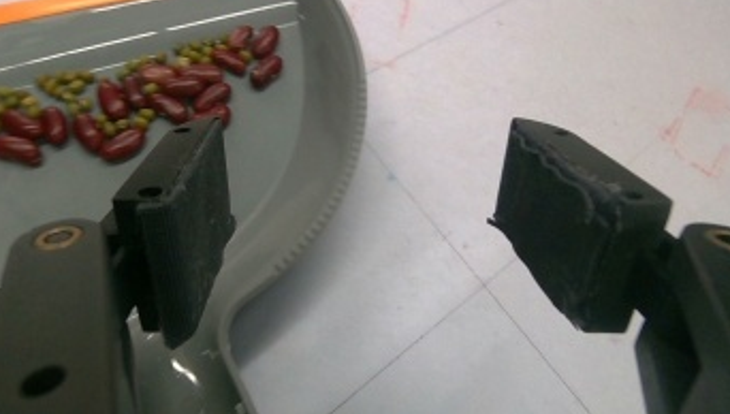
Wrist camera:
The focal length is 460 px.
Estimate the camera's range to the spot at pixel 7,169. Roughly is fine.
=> 0.14m
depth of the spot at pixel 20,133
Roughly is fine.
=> 0.15m
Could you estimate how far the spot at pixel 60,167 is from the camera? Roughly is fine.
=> 0.15m
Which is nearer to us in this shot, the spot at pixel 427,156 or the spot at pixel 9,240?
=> the spot at pixel 9,240
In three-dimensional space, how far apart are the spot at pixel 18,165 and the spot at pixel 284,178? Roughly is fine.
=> 0.09m
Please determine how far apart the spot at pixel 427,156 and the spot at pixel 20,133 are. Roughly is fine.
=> 0.14m
